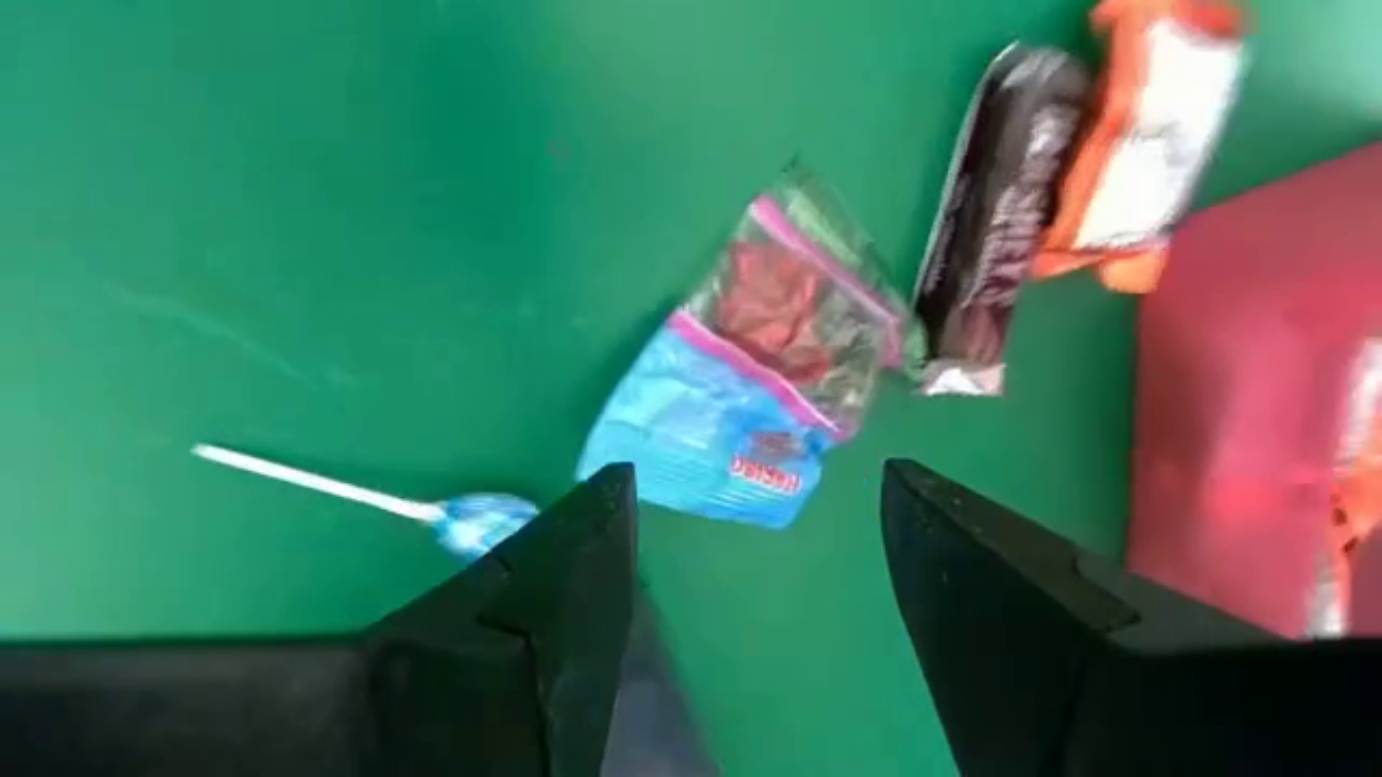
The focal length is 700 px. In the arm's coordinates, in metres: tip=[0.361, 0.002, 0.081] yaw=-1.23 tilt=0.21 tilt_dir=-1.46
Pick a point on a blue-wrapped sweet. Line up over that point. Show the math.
Blue-wrapped sweet: at (724, 367)
Going straight down, the gripper lands at: (673, 352)
Offset right in the picture ≈ 0.013 m
Offset up in the picture ≈ -0.005 m
Picture right, in the arm's axes = (cos(yaw), sin(yaw)) = (cos(-1.23), sin(-1.23)) = (0.334, -0.942)
Picture up, in the arm's axes = (-sin(yaw), cos(yaw)) = (0.942, 0.334)
Move = offset right × picture right + offset up × picture up = 0.013 × (0.334, -0.942) + (-0.005) × (0.942, 0.334) = (0.000, -0.014) m
New position = tip + move = (0.361, 0.002) + (0.000, -0.014) = (0.361, -0.012) m
Length of the move = √(0.000² + (-0.014)²) = 0.014 m
Lined up before moving (within 0.02 m)? 0.014 < 0.02, so yes
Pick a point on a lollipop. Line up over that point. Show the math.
Lollipop: at (480, 521)
Going straight down, the gripper lands at: (673, 352)
Offset right in the picture ≈ -0.051 m
Offset up in the picture ≈ -0.041 m
Picture right, in the arm's axes = (cos(yaw), sin(yaw)) = (cos(-1.23), sin(-1.23)) = (0.334, -0.942)
Picture up, in the arm's axes = (-sin(yaw), cos(yaw)) = (0.942, 0.334)
Move = offset right × picture right + offset up × picture up = -0.051 × (0.334, -0.942) + (-0.041) × (0.942, 0.334) = (-0.056, 0.034) m
New position = tip + move = (0.361, 0.002) + (-0.056, 0.034) = (0.305, 0.036) m
Length of the move = √((-0.056)² + 0.034²) = 0.066 m
Lined up before moving (within 0.02 m)? 0.066 ≥ 0.02, so no
